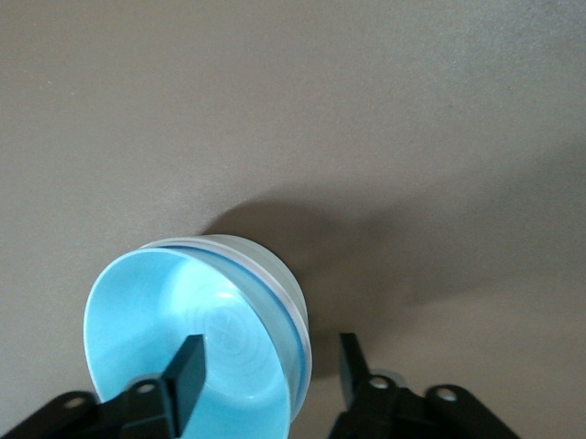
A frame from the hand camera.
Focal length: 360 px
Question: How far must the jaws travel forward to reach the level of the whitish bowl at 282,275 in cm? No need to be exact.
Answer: The whitish bowl at 282,275 is 3 cm ahead.

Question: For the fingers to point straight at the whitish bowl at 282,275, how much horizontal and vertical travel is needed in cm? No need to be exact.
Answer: Needs 0 cm right and 3 cm up to point at the whitish bowl at 282,275.

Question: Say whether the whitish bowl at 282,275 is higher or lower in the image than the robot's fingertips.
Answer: In the image, the whitish bowl at 282,275 appears higher than the robot's fingertips.

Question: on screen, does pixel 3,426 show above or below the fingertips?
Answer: In the photo, pixel 3,426 is below the fingertips.

